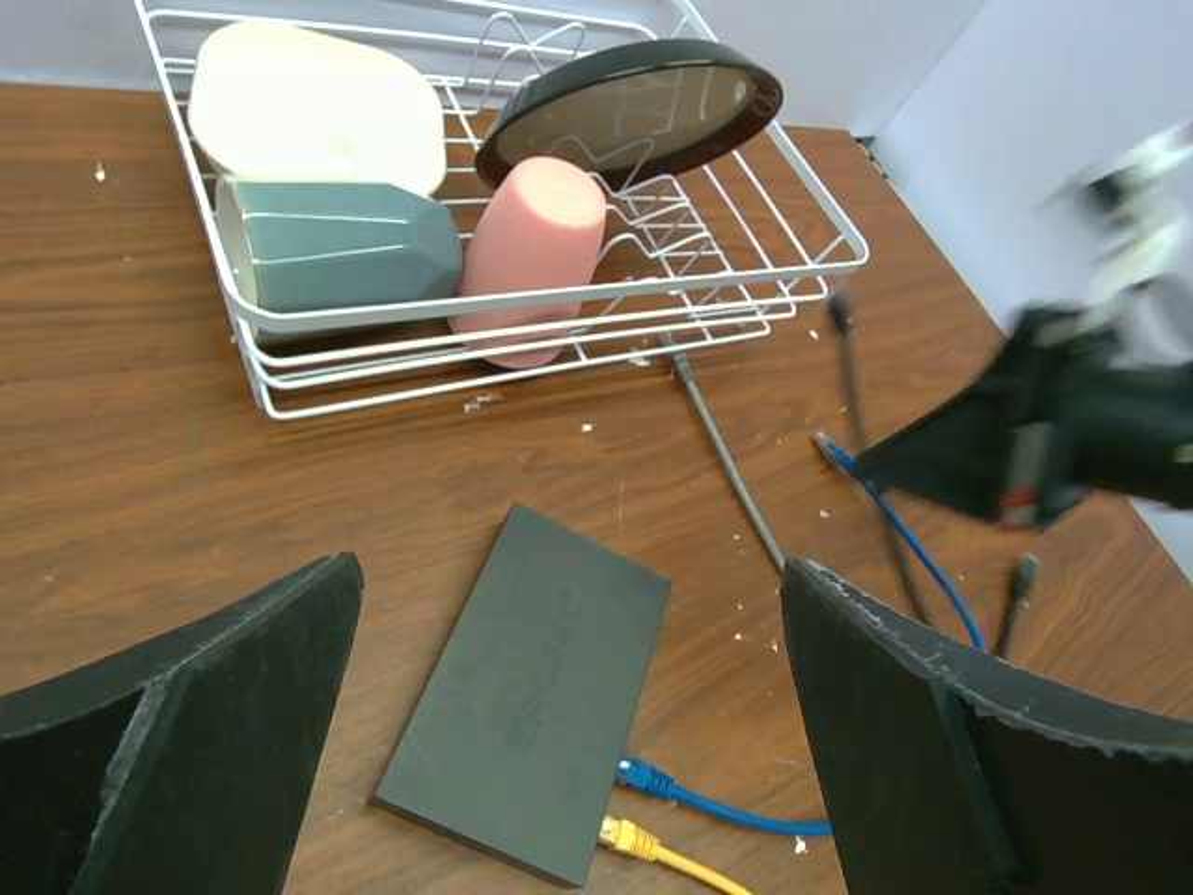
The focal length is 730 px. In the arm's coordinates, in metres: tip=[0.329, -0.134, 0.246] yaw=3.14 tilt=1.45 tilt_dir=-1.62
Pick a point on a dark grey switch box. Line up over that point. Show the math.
Dark grey switch box: at (504, 765)
Going straight down, the gripper lands at: (410, 767)
Error right in the picture ≈ 0.041 m
Error up in the picture ≈ 0.004 m
Picture right, in the arm's axes = (cos(yaw), sin(yaw)) = (cos(3.14), sin(3.14)) = (-1.000, 0.002)
Picture up, in the arm's axes = (-sin(yaw), cos(yaw)) = (-0.002, -1.000)
Move = error right × picture right + error up × picture up = 0.041 × (-1.000, 0.002) + 0.004 × (-0.002, -1.000) = (-0.041, -0.004) m
Goal = tip + move = (0.329, -0.134) + (-0.041, -0.004) = (0.288, -0.138) m
Distance to move = √((-0.041)² + (-0.004)²) = 0.041 m
Already lined up (within 0.02 m)? 0.041 ≥ 0.02, so no
